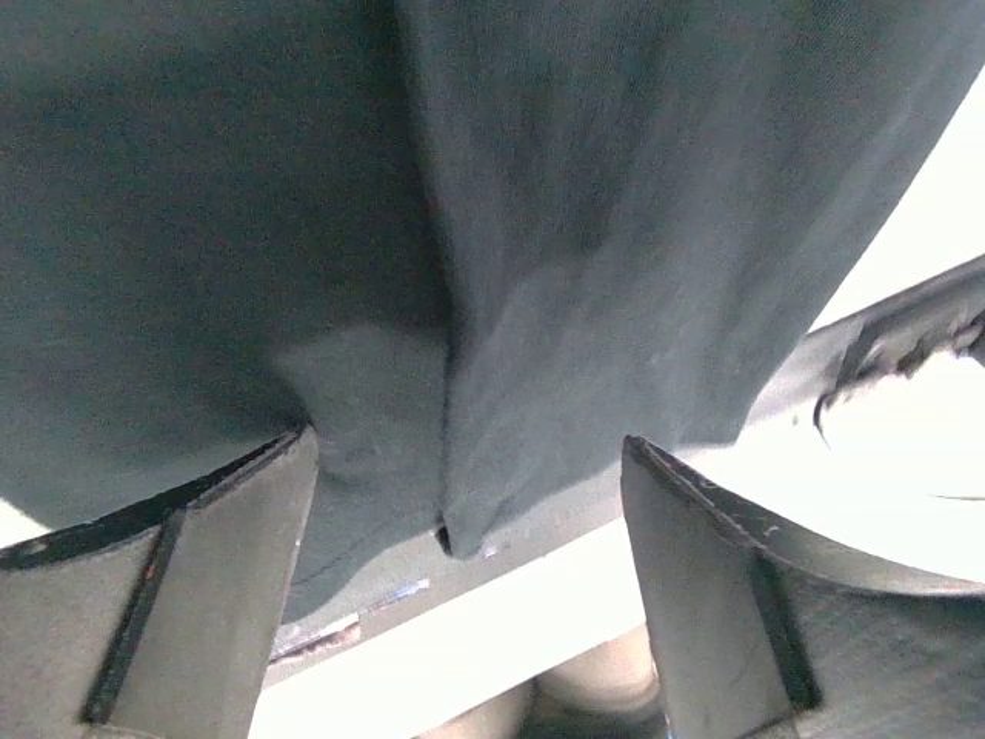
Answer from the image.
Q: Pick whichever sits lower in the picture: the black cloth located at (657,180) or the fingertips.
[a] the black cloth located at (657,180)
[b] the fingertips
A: [b]
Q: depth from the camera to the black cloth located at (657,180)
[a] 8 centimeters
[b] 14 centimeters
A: [b]
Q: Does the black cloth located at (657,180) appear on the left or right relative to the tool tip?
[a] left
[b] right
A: [b]
